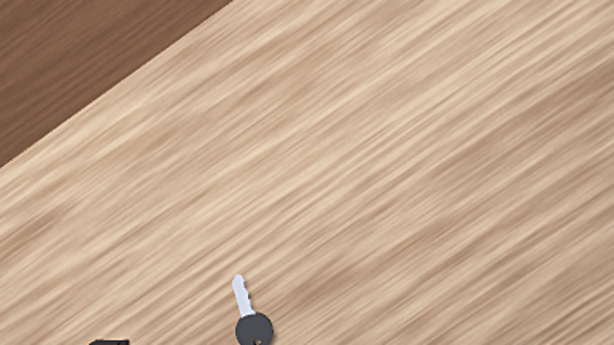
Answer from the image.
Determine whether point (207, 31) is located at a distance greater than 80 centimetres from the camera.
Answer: No
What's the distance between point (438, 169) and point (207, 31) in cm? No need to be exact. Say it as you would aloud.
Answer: Fourteen centimetres
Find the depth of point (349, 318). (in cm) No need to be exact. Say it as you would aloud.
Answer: Thirty-five centimetres
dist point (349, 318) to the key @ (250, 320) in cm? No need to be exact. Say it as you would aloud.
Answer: Five centimetres
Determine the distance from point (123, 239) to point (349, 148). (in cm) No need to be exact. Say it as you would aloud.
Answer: Thirteen centimetres
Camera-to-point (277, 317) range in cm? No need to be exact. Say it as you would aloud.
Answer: Thirty-five centimetres
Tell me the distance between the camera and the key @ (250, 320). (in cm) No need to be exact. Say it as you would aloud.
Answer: Thirty-five centimetres
